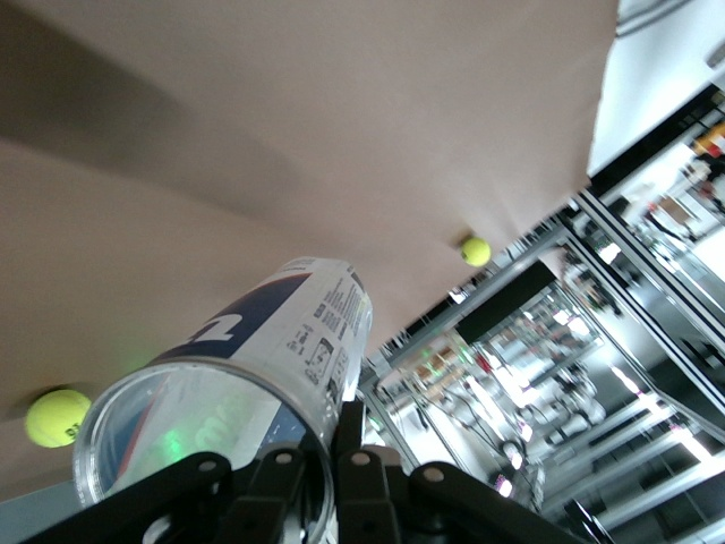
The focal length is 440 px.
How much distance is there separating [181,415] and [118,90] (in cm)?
22.7

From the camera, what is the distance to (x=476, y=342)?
206.5 cm

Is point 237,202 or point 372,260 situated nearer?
point 237,202

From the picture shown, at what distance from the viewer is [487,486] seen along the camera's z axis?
0.107m

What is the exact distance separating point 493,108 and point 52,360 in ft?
2.068

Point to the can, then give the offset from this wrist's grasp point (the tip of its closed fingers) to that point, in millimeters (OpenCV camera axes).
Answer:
(227, 390), offset (-51, -12, 30)

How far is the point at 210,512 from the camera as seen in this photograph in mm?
104

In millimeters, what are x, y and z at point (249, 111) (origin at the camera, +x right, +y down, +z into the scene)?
(-97, -137, 364)

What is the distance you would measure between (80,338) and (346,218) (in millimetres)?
351

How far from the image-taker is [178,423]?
177 millimetres

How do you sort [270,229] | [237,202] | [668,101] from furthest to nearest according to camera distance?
[668,101] → [270,229] → [237,202]

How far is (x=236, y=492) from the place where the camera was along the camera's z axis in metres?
0.109

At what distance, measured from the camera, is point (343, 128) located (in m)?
0.454

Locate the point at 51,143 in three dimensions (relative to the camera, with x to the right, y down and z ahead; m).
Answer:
(-0.208, -0.088, 0.288)

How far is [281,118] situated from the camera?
391mm

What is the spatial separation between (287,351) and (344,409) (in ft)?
0.097

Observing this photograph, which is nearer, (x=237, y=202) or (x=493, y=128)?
(x=237, y=202)

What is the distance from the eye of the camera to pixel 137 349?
1.886 feet
